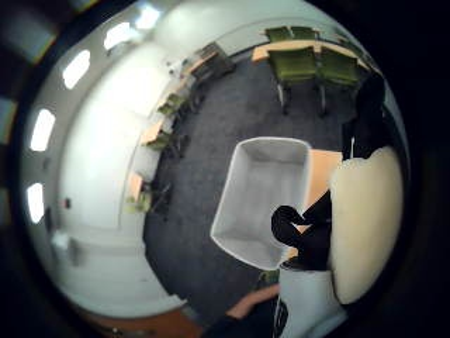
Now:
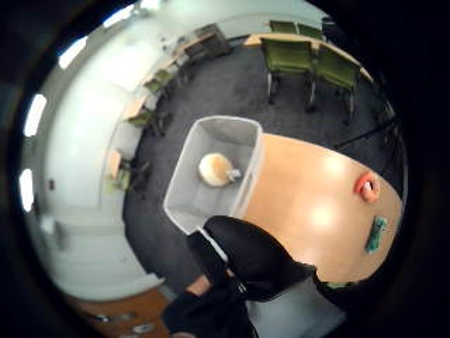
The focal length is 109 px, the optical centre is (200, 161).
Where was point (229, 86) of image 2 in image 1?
[242, 103]
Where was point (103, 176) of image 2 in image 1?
[123, 198]
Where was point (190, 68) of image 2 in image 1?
[199, 89]
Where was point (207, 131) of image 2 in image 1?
[247, 153]
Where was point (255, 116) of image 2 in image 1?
[273, 129]
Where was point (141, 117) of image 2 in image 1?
[159, 141]
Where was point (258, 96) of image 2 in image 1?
[271, 109]
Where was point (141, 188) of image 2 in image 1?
[163, 210]
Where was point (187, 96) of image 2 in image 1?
[201, 117]
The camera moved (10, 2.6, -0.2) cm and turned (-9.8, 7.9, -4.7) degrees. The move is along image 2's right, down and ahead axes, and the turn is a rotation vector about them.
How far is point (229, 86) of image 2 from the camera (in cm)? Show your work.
In image 1: (242, 103)
Lens distortion: too large to triangulate
Depth by eye: about 156.1 cm
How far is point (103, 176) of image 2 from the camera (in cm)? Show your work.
In image 1: (123, 198)
Lens distortion: too large to triangulate
Depth by eye: about 204.6 cm
